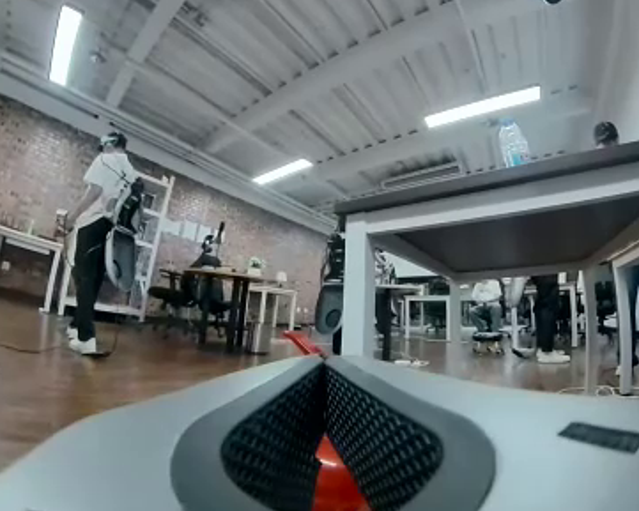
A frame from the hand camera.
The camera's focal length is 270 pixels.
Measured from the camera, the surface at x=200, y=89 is 3.02 m away.
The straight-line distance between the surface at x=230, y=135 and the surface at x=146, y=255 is 2.18 m.
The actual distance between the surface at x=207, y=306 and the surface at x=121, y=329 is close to 1.06 m.
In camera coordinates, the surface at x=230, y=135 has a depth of 3.60 m.
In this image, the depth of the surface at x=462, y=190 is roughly 0.43 m.
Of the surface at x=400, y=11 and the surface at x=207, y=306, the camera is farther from the surface at x=207, y=306.
